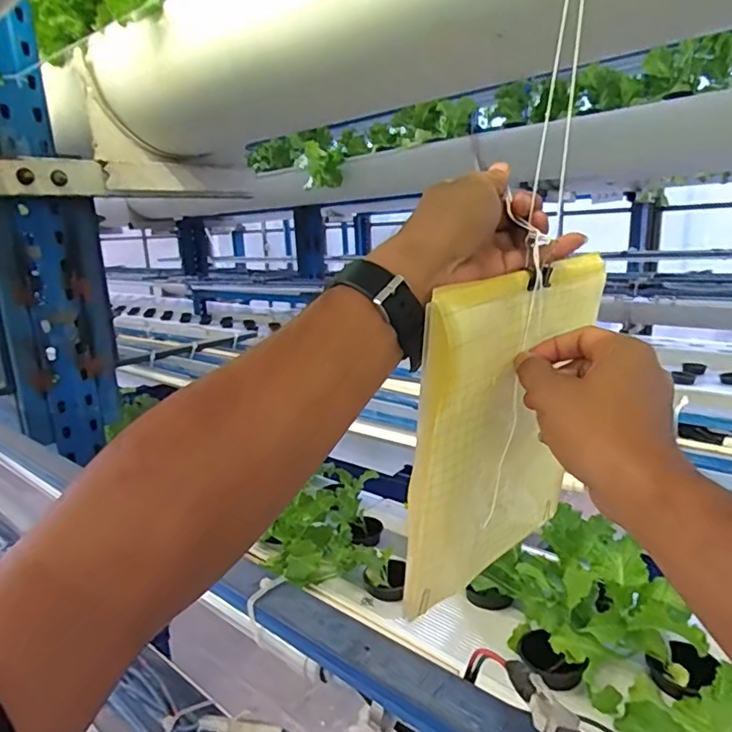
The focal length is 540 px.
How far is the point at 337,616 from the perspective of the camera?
0.353m

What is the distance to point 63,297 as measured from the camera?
0.967 m

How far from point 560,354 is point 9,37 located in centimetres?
92.8

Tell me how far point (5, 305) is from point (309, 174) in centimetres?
155.2

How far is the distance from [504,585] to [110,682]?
0.624 m

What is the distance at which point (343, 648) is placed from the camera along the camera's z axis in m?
0.322

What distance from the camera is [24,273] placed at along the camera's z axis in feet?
2.997

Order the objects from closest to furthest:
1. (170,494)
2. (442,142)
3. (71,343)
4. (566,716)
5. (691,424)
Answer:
1. (170,494)
2. (566,716)
3. (691,424)
4. (71,343)
5. (442,142)

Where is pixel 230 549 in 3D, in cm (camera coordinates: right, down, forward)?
(-6.5, 8.8, 26.2)

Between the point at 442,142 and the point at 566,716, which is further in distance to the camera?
the point at 442,142

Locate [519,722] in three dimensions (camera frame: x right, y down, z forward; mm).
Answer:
(75, 175, 266)

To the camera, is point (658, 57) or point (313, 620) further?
point (658, 57)

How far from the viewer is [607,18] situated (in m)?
1.559

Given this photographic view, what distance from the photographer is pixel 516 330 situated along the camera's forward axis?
0.365 meters

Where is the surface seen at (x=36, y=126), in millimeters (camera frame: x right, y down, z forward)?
(-541, -393, 889)

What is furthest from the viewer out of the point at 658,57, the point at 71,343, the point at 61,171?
the point at 658,57

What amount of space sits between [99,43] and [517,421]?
35.40 inches

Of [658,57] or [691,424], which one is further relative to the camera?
[658,57]

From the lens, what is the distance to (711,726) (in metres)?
0.547

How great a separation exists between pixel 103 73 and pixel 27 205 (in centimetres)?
25.1

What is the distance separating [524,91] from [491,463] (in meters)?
1.873

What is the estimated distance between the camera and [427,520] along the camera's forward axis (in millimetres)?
367

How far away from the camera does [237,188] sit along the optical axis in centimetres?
117.3
